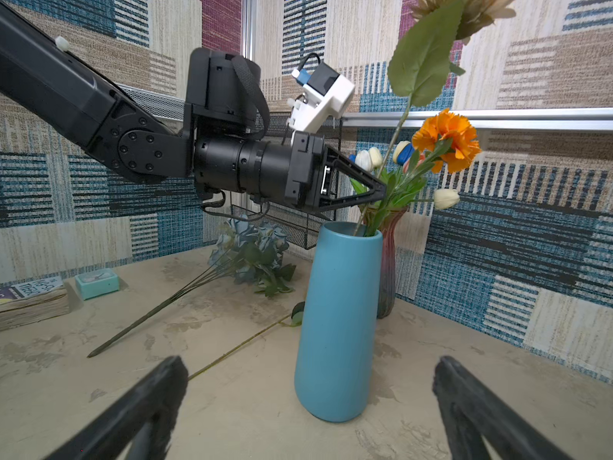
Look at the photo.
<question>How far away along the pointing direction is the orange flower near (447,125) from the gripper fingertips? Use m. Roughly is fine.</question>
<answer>0.25 m</answer>
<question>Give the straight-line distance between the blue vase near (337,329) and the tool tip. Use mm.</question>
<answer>200 mm</answer>
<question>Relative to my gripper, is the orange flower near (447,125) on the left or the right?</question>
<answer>right</answer>
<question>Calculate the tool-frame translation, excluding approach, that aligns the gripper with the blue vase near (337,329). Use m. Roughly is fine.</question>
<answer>right: 0.03 m, down: 0.13 m</answer>
